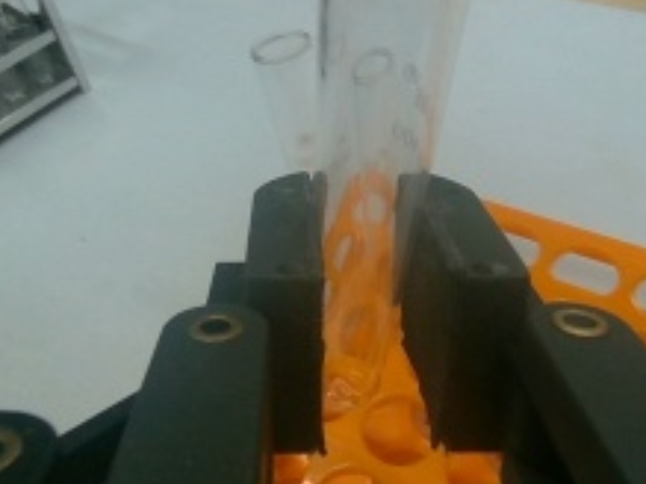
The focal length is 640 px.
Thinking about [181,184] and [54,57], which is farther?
[54,57]

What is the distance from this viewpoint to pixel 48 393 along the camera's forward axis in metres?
0.234

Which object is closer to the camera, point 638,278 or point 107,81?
point 638,278

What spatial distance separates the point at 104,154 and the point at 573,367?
11.98 inches

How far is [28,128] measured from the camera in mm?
358

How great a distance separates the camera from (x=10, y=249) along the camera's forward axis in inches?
11.44

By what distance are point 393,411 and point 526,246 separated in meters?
0.076

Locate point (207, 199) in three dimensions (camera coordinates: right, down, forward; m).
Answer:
(-0.054, -0.020, 0.298)

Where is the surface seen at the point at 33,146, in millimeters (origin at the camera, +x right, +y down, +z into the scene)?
(-158, -52, 346)

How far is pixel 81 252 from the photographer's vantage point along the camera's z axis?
11.17 inches

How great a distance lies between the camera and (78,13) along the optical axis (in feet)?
1.491

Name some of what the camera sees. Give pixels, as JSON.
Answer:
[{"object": "clear glass tube", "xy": [376, 134]}]

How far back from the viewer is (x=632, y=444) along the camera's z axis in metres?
0.057

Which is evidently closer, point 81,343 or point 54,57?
point 81,343

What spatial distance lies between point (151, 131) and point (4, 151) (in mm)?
84

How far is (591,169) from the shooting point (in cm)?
27.9

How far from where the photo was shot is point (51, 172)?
328mm

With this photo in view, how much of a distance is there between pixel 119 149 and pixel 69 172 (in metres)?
0.028
